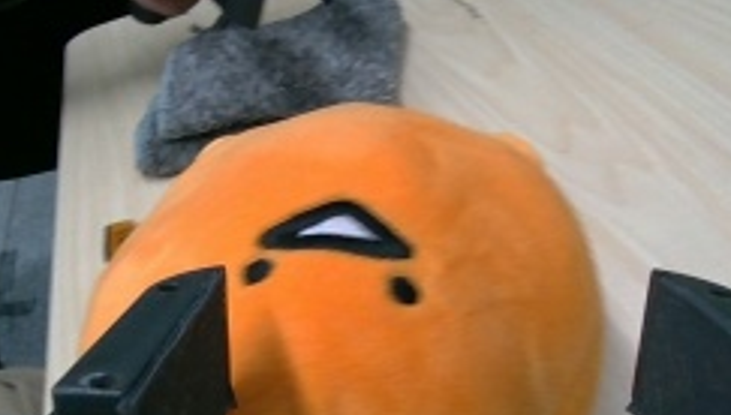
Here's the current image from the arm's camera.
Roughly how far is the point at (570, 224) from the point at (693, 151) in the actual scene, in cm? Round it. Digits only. 15
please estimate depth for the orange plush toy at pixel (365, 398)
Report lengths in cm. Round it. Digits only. 10
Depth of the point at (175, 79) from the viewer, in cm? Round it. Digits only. 34
